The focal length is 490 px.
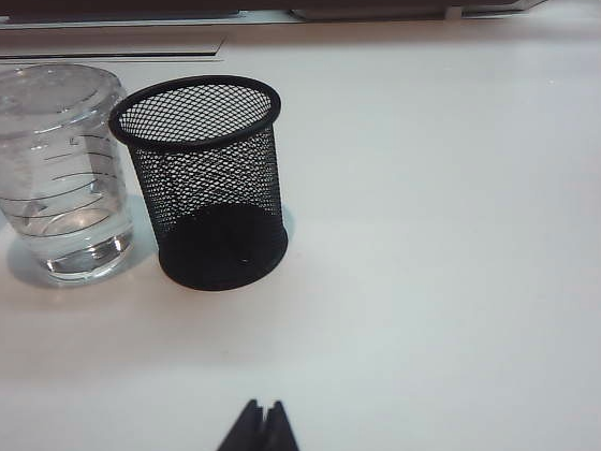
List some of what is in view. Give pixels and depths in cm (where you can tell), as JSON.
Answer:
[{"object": "black mesh holder", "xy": [211, 185]}, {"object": "short cup", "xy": [53, 169], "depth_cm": 24.8}]

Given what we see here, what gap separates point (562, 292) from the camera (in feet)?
0.905

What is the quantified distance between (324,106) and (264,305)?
0.272 metres

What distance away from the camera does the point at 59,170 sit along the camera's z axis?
25.0 centimetres

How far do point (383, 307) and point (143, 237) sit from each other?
0.169 m

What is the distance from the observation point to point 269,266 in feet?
0.987

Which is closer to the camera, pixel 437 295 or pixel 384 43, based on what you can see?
pixel 437 295

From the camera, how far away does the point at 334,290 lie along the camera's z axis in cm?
28.5

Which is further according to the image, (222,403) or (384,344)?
(384,344)

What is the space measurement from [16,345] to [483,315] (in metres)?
0.252

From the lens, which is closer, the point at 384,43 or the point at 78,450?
the point at 78,450

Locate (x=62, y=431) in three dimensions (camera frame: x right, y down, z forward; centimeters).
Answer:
(-10.7, 9.3, 22.3)

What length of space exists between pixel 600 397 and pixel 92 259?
27.8 cm

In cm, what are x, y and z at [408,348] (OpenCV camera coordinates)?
(5.6, 6.3, 25.0)

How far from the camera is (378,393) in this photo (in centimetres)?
22.9

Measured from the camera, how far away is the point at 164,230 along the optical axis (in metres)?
0.277

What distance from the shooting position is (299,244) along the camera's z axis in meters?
0.320

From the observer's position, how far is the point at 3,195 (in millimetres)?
257
